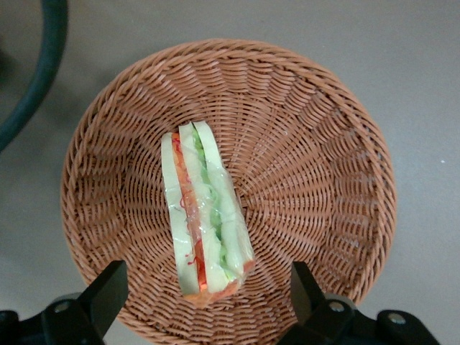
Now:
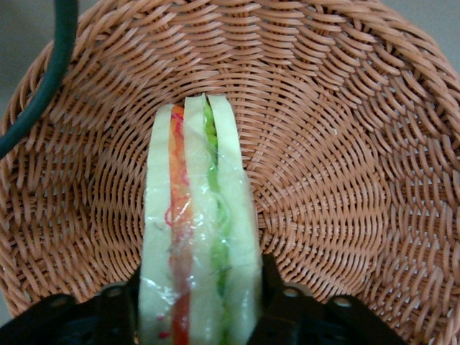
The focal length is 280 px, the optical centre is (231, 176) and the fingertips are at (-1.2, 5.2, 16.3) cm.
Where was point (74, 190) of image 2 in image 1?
[112, 198]
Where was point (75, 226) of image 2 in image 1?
[116, 222]
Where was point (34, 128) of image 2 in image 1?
[85, 160]
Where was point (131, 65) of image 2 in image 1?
[140, 109]
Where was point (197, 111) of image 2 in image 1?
[188, 135]
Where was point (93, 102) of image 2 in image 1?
[118, 136]
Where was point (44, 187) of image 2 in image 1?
[94, 198]
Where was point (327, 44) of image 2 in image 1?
[267, 78]
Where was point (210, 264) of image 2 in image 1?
[210, 223]
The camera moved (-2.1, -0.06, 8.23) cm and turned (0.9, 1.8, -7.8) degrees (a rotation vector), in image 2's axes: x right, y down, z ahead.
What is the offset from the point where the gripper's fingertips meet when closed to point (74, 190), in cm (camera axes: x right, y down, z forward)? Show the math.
In image 1: (112, 198)
Lens distortion: small
Without the rotation = (112, 198) rotated by (-0.9, -1.8, 7.8) degrees = (99, 186)
Shift in x = 99 - 74 = 25 px
Pixels from centre = 99 - 231 = -132 px
Depth = (focal length * move right - pixels from centre * move ahead) / shift = (280 * (-2.1) - (-132) * 8.23) / 25 = (-588 - (-1086.36)) / 25 = 498.36 / 25 = 19.9 cm
Right of the camera = (x - centre x) * depth / focal length = (74 - 231) * 19.9 / 280 = -11.2 cm
Down from the camera = (y - centre y) * depth / focal length = (190 - 176) * 19.9 / 280 = 1.0 cm
Offset = (right, down, depth) - fingertips = (-11.2, 1.0, 19.9) - (-1.2, 5.2, 16.3) = (-10.0, -4.2, 3.6) cm
Between the fingers? no
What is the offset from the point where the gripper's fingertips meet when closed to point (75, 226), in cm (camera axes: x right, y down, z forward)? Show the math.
In image 1: (116, 222)
Lens distortion: small
Without the rotation = (116, 222) rotated by (-0.9, -1.8, 7.8) degrees = (100, 210)
Shift in x = 100 - 75 = 25 px
Pixels from centre = 100 - 231 = -131 px
Depth = (focal length * move right - pixels from centre * move ahead) / shift = (280 * (-2.1) - (-131) * 8.23) / 25 = (-588 - (-1078.13)) / 25 = 490.13 / 25 = 19.6 cm
Right of the camera = (x - centre x) * depth / focal length = (75 - 231) * 19.6 / 280 = -10.9 cm
Down from the camera = (y - centre y) * depth / focal length = (226 - 176) * 19.6 / 280 = 3.5 cm
Offset = (right, down, depth) - fingertips = (-10.9, 3.5, 19.6) - (-1.2, 5.2, 16.3) = (-9.7, -1.7, 3.3) cm
Between the fingers? no
